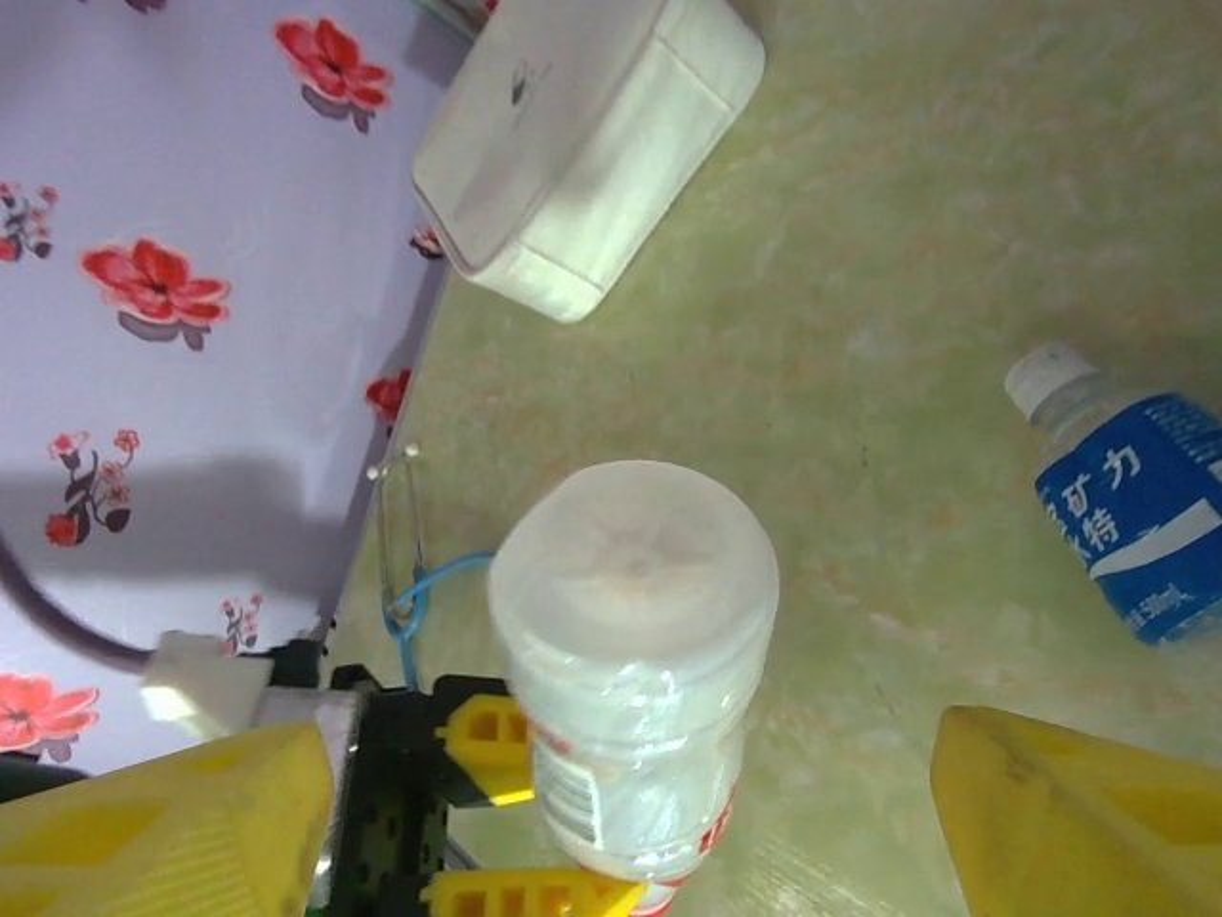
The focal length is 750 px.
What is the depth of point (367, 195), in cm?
77.3
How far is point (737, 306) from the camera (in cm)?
47.4
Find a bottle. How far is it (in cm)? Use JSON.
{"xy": [1131, 478], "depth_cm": 25.1}
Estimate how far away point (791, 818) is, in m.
0.367
